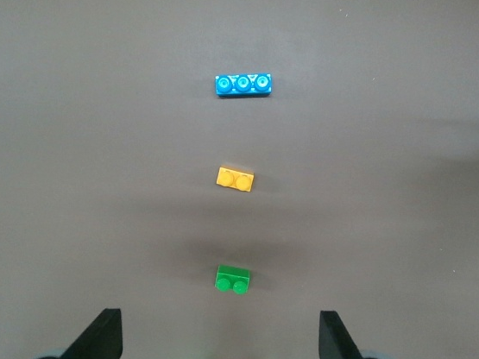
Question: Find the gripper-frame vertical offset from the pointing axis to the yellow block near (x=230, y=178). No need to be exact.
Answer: Up: 5 cm

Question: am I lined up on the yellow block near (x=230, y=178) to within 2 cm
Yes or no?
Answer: No

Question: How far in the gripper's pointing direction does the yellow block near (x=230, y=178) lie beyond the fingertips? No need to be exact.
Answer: 44 cm

